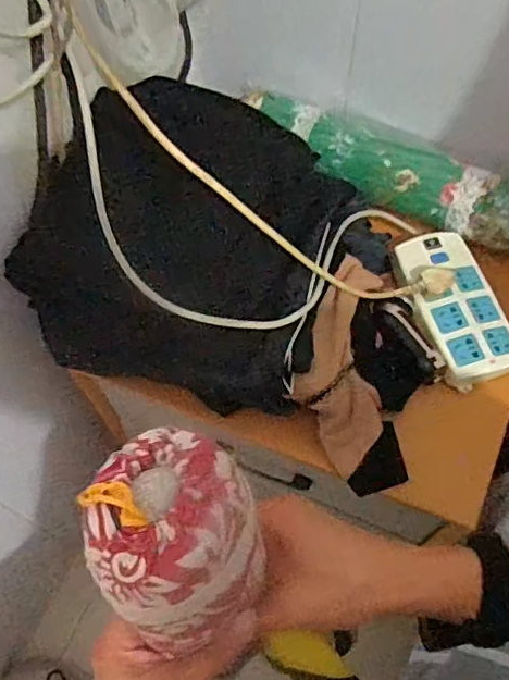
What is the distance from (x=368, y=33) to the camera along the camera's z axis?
2.389 feet

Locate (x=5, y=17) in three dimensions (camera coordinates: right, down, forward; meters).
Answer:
(-0.185, -0.235, 0.497)

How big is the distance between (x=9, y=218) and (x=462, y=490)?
0.52 meters

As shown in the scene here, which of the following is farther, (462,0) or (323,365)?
(462,0)

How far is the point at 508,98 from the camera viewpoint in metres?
0.70

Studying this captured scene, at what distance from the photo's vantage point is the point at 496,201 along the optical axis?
71.6 centimetres

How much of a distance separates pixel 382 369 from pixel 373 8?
38.7 centimetres

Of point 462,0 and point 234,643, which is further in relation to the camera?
point 462,0

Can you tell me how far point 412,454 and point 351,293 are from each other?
0.18 metres

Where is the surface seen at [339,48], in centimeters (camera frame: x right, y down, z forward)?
(10.0, -32.9, 75.4)

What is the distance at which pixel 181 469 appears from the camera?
26.0 centimetres

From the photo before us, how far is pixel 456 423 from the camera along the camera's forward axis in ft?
2.16

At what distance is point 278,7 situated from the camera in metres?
0.76

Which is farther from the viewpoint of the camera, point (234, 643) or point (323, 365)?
point (323, 365)

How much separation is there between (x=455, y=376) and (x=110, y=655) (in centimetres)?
46.7

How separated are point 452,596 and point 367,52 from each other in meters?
0.62

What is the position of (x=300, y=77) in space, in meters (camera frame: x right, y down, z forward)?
(0.059, -0.317, 0.808)

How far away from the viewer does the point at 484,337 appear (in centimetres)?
67.2

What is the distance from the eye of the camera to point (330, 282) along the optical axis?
636 millimetres

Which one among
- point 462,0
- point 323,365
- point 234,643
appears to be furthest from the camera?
point 462,0

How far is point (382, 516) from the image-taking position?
741 mm

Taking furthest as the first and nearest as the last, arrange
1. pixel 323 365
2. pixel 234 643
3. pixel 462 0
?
pixel 462 0 > pixel 323 365 > pixel 234 643

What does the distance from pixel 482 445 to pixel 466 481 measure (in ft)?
0.15
